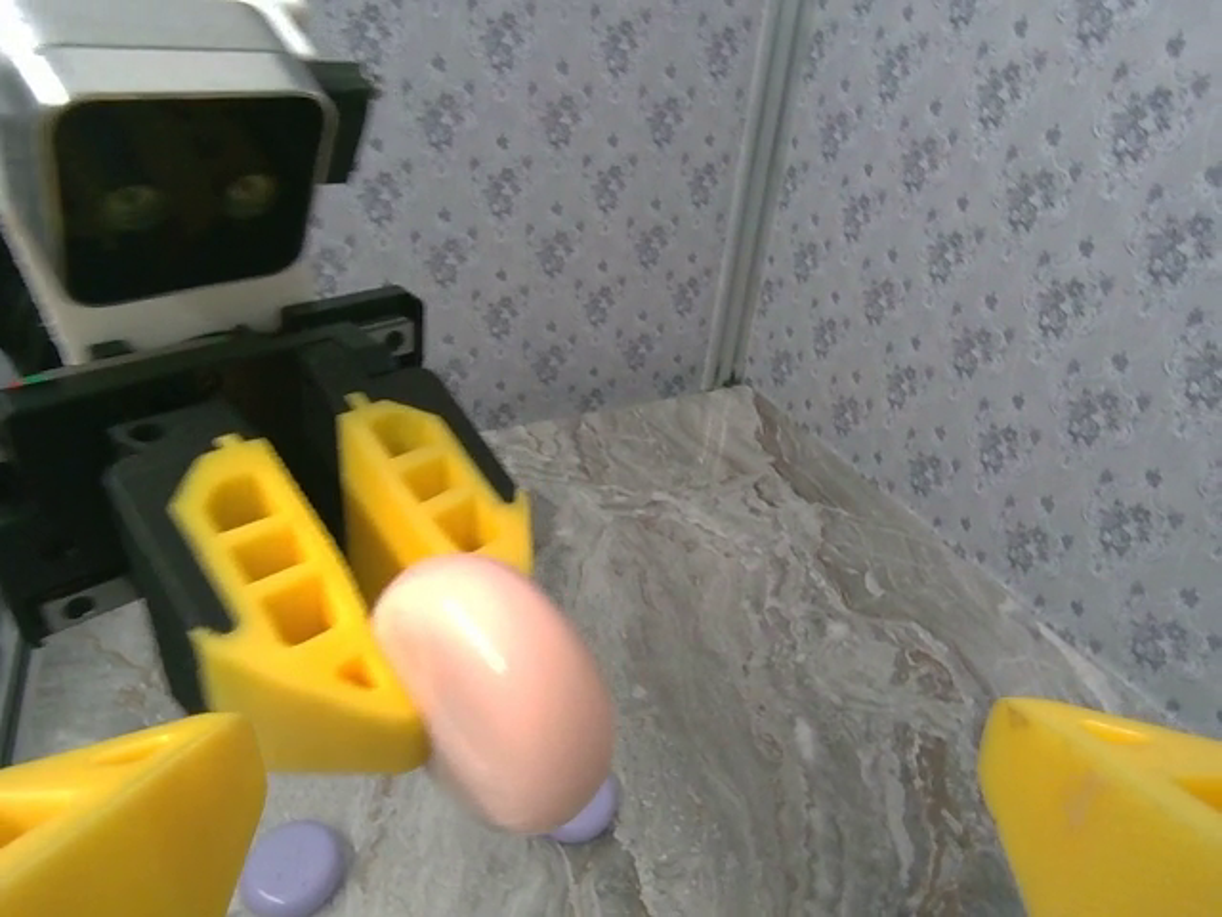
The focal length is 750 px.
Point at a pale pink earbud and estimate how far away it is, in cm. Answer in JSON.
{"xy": [499, 673], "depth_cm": 11.2}
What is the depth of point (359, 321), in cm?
18.6
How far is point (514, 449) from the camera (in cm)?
75.4
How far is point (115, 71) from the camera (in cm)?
11.0
